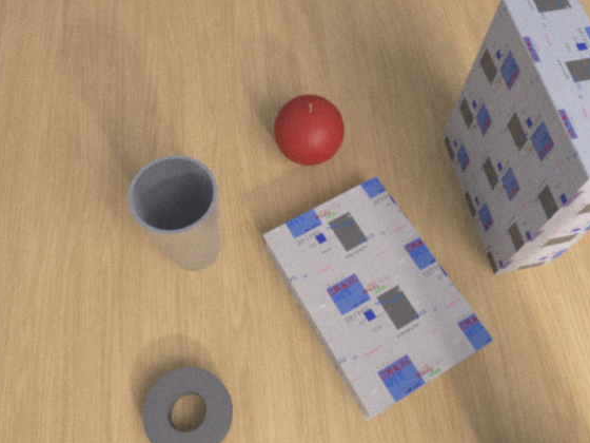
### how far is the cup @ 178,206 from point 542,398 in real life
36.3 cm

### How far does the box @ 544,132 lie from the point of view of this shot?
40.5 cm

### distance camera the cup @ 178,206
51.6 cm

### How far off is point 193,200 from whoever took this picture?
51.1 cm

